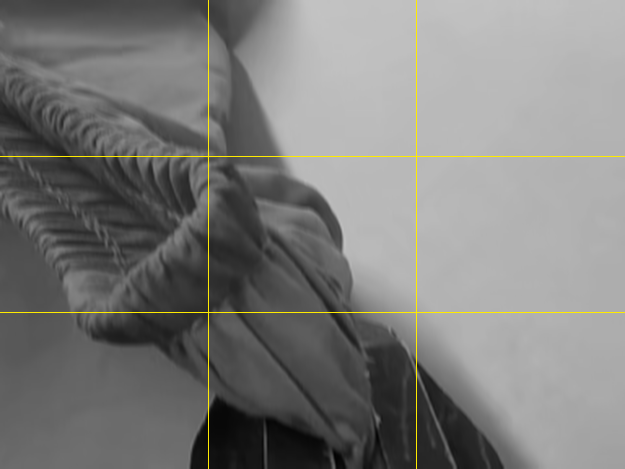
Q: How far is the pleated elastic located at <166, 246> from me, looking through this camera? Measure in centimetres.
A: about 6.2 cm
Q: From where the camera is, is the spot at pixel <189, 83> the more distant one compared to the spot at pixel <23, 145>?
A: yes
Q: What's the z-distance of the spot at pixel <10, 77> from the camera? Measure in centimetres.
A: about 9.4 cm
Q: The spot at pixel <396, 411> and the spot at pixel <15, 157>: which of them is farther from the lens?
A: the spot at pixel <15, 157>
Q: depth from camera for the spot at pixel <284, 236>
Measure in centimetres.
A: about 6.8 cm
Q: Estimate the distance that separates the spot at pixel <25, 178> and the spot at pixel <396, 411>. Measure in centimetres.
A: about 5.6 cm
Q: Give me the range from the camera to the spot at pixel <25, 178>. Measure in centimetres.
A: about 8.3 cm
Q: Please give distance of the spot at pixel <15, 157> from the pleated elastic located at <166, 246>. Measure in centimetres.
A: about 3.9 cm
